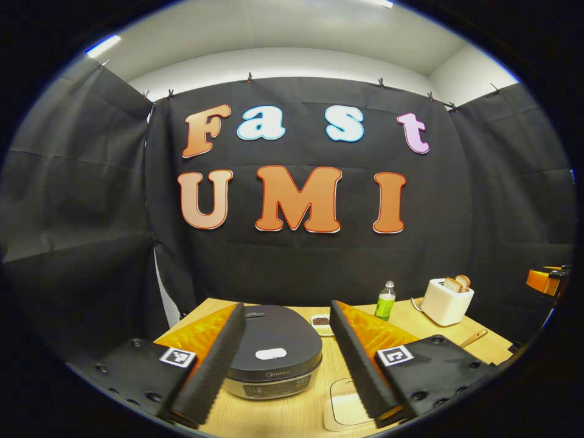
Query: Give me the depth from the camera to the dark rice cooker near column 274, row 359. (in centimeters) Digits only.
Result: 22.3
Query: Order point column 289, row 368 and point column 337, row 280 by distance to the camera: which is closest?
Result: point column 289, row 368
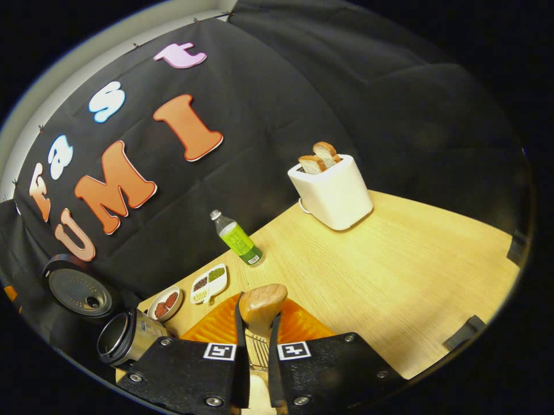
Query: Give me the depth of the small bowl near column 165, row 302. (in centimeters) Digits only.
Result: 52.3
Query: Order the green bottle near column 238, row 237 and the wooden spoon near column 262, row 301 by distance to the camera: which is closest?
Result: wooden spoon
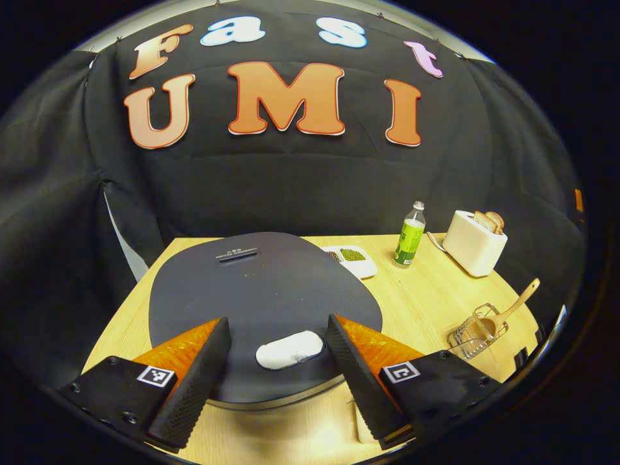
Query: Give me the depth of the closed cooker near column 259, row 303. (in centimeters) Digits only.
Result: 17.3
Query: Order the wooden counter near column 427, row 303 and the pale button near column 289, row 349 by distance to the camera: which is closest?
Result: pale button
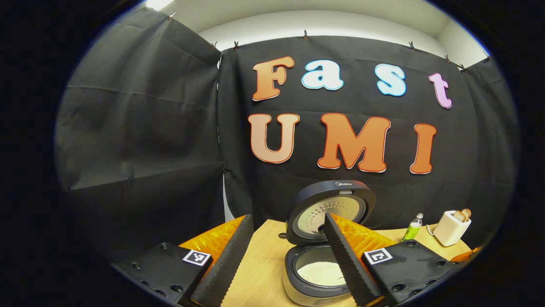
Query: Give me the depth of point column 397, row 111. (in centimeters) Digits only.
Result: 61.5
